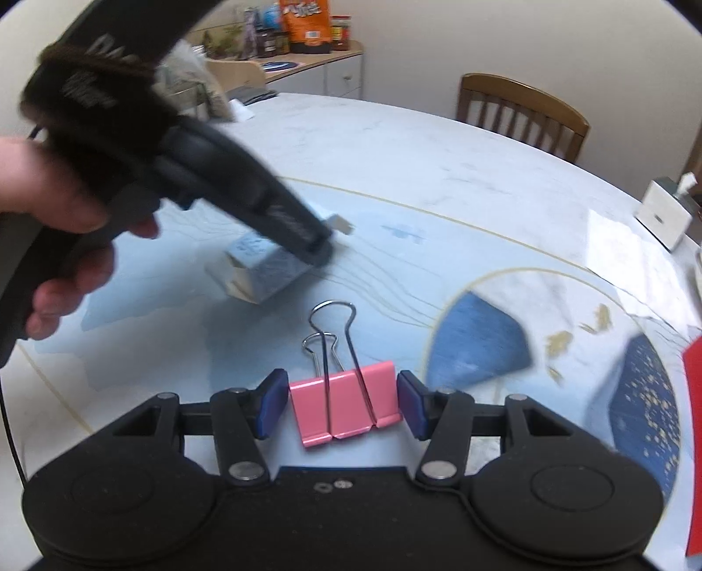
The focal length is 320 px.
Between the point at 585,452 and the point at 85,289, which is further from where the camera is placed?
the point at 85,289

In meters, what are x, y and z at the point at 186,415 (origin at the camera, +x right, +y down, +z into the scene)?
(-0.047, 0.034, 0.085)

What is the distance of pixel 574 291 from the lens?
23.7 cm

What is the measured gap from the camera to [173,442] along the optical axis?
0.066 m

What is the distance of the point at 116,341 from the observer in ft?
0.633

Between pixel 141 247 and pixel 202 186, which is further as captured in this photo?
pixel 141 247

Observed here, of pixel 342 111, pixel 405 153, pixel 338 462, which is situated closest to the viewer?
pixel 338 462

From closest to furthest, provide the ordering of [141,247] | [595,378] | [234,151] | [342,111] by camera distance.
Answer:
1. [234,151]
2. [595,378]
3. [141,247]
4. [342,111]

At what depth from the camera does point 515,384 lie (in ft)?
0.603

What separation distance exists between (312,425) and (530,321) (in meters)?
0.177

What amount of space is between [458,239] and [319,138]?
0.244m

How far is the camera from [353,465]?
0.499ft

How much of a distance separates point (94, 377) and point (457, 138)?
518mm

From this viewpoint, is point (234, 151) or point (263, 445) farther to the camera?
point (263, 445)

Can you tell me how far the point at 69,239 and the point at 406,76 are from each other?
1.194m

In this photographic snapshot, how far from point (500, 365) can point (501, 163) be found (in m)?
0.319

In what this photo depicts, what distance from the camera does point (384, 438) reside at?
0.163 m

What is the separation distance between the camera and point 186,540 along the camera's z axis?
3.6 cm

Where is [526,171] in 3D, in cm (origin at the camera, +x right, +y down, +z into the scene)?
(25.1, -17.6, 37.6)

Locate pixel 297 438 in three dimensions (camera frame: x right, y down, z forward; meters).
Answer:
(-0.025, 0.073, 0.161)

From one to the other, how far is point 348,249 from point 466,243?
104 mm

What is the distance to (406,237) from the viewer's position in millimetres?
269

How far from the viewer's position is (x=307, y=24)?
2.435ft
